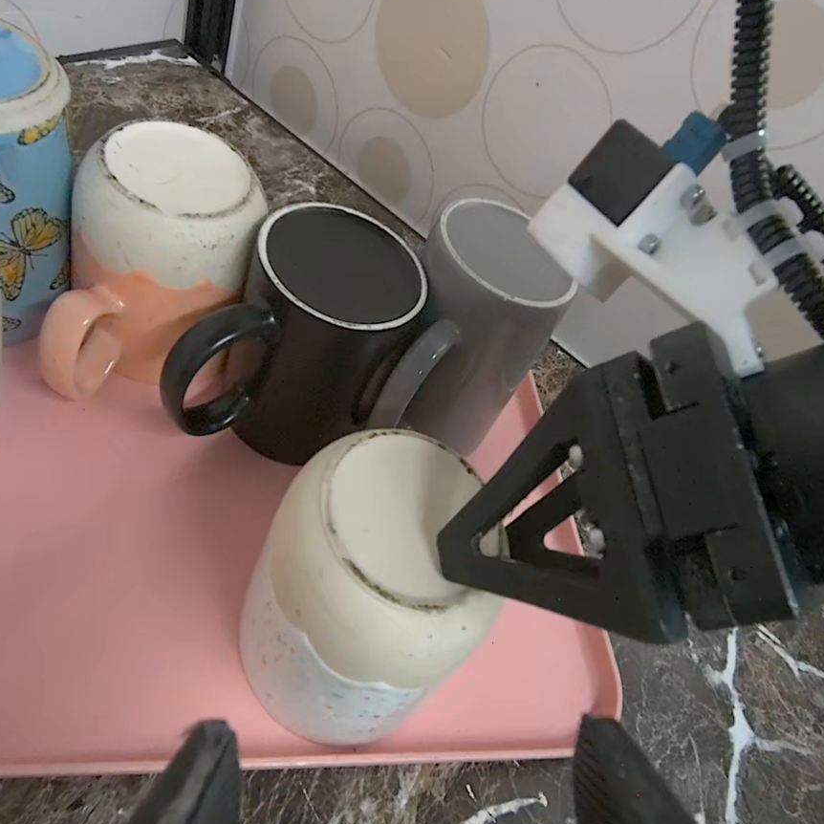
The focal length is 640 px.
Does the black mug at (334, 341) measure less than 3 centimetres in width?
no
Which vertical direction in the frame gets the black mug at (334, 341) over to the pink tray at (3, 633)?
down
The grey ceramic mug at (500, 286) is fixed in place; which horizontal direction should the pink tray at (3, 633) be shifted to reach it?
right
